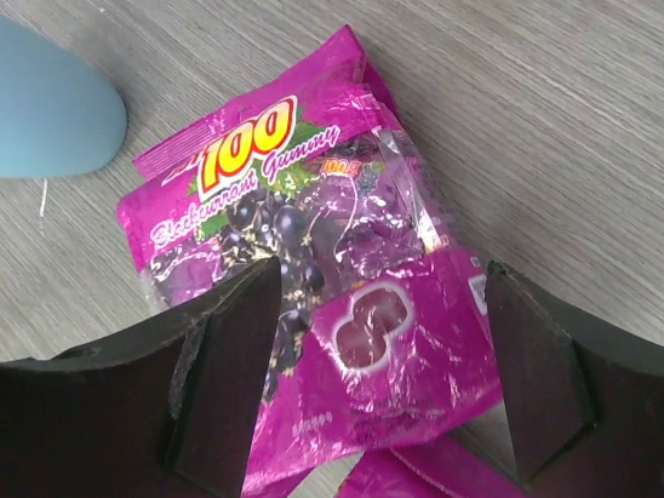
Prompt: In the camera image, which side of the light blue mug is the hand on: right or left?
Response: right

Prompt: Which way along the left-right axis of the frame is the hand from the purple bag at column 308, row 175?
Response: right

Prompt: Would the gripper's fingertips stop short of the purple bag at column 308, row 175 on a forward move of 7.5 cm? Return a boolean.
Response: false

